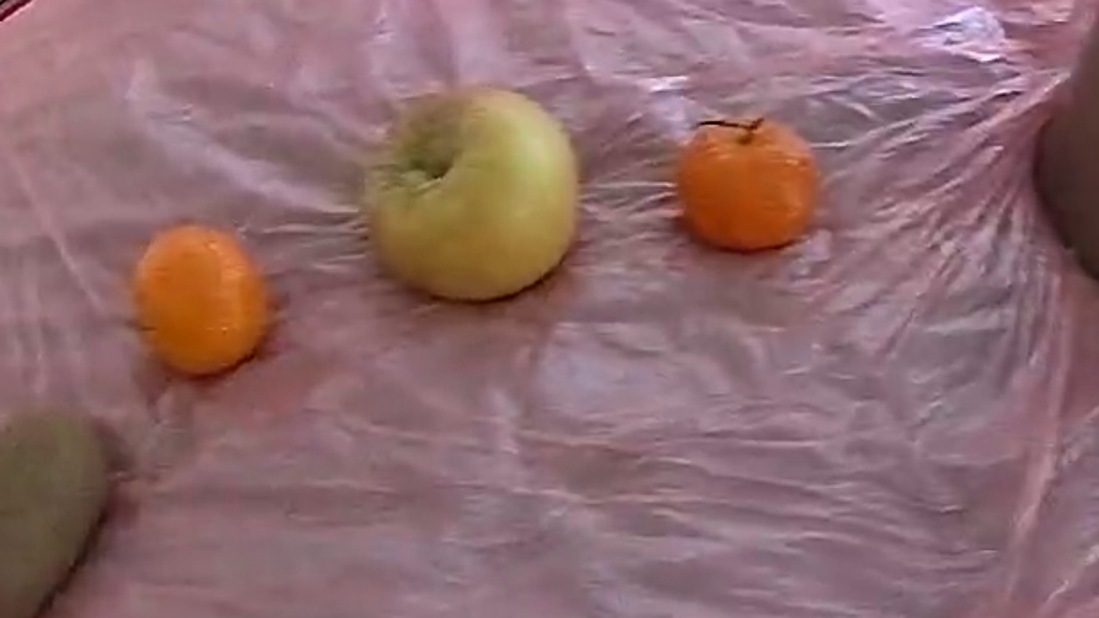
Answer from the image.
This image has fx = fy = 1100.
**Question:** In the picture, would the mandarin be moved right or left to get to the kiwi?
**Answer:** left

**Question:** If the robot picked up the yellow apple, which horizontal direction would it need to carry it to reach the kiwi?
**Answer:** left

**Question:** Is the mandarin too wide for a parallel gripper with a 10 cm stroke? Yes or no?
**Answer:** no

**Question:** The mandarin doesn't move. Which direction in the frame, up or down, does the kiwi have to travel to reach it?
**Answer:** up

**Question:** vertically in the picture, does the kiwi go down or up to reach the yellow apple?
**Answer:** up

